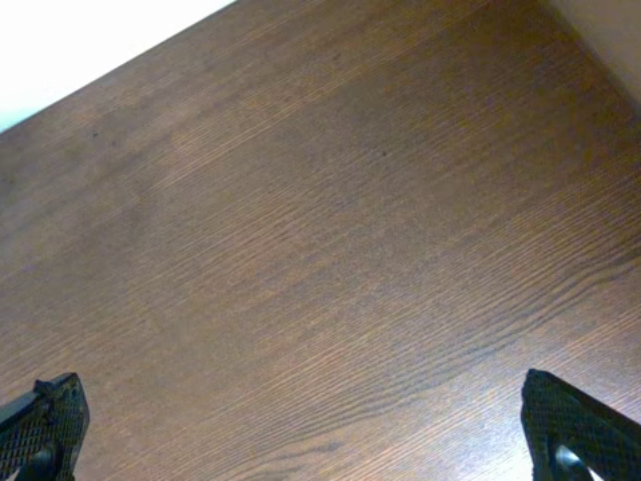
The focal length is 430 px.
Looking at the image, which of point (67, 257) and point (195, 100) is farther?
point (195, 100)

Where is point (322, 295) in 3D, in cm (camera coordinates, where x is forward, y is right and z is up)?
(37.7, 0.1, -4.8)

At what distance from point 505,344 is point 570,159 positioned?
0.571ft

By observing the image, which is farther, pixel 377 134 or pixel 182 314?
pixel 377 134

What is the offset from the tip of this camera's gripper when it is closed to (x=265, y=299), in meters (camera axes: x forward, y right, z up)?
(0.284, -0.043, -0.018)

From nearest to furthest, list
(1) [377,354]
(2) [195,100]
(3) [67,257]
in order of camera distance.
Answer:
(1) [377,354]
(3) [67,257]
(2) [195,100]

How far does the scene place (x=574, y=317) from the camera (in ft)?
1.196

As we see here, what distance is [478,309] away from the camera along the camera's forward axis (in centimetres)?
36.9

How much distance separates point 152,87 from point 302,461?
37.9 centimetres

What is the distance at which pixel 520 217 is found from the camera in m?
0.385

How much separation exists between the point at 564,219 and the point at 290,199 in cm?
23.8

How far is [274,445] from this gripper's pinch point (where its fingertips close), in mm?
292

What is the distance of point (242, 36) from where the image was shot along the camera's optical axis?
1.441ft

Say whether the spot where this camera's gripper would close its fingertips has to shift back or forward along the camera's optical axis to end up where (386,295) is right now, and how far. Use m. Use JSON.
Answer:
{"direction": "forward", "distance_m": 0.280}

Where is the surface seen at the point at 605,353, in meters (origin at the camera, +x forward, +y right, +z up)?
(0.357, 0.226, -0.090)

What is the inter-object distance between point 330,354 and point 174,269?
16.0cm

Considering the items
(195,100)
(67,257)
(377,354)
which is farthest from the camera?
(195,100)

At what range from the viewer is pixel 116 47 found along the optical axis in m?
0.414

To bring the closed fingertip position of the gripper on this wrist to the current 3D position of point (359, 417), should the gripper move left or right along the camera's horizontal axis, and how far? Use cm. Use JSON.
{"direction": "right", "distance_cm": 3.8}

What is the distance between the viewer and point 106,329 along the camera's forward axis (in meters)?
0.379

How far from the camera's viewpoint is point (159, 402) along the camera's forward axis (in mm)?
363

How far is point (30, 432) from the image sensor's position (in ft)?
0.250

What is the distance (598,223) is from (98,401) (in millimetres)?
458

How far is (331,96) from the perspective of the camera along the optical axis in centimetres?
41.9

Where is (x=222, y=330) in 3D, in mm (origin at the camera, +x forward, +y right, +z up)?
(375, -86, -79)

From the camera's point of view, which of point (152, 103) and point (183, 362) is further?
point (152, 103)

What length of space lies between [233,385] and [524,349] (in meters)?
0.242
